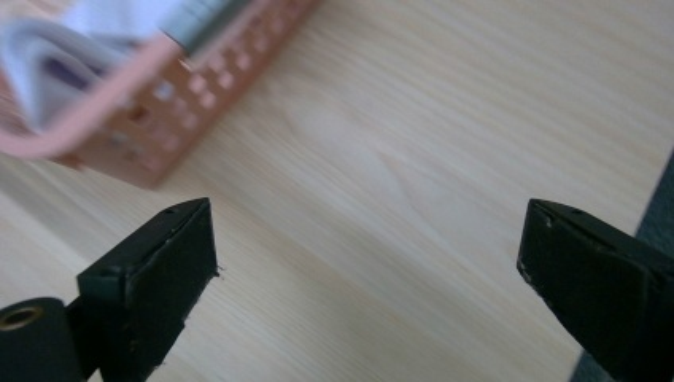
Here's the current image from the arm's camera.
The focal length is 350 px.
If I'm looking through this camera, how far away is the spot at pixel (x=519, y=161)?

roughly 20.6 cm

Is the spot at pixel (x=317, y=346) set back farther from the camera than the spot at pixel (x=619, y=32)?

no

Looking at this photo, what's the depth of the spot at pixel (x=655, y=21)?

roughly 23.6 cm

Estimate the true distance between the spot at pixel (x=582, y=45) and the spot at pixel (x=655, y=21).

roughly 5.7 cm

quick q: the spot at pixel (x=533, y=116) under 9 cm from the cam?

no

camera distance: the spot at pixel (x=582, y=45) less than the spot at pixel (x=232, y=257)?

no

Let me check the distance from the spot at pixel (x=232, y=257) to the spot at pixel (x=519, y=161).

roughly 17.6 cm

